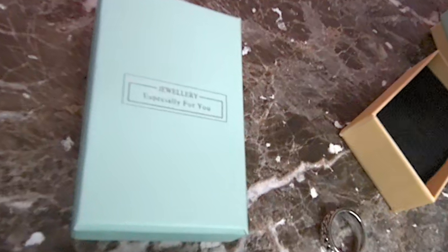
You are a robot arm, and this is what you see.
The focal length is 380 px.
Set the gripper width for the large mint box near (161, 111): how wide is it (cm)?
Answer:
~5.0cm
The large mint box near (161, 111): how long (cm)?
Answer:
~8.1cm
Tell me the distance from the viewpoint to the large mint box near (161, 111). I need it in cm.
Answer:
~12.0cm
